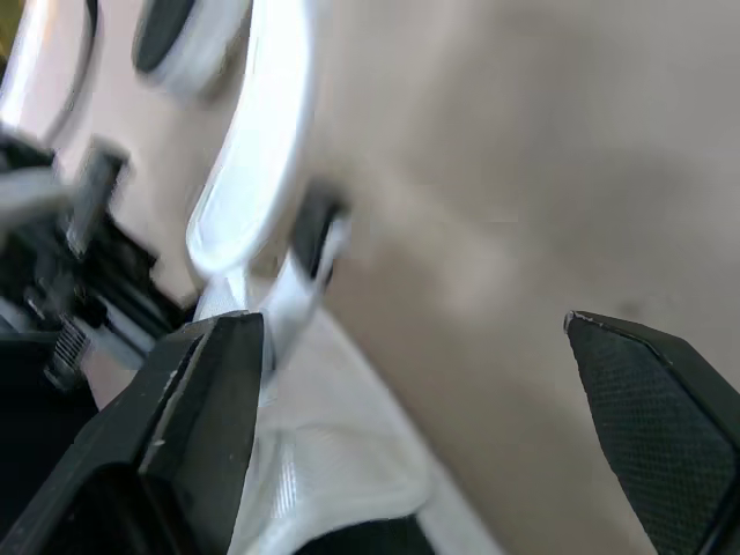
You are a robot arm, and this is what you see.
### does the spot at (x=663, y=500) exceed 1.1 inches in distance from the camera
Yes

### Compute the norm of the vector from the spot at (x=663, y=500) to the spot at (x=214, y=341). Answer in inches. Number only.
2.9

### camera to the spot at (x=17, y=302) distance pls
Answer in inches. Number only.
6.7

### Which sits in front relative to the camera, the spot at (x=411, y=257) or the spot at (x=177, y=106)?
spot at (x=411, y=257)

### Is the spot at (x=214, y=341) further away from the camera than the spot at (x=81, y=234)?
No

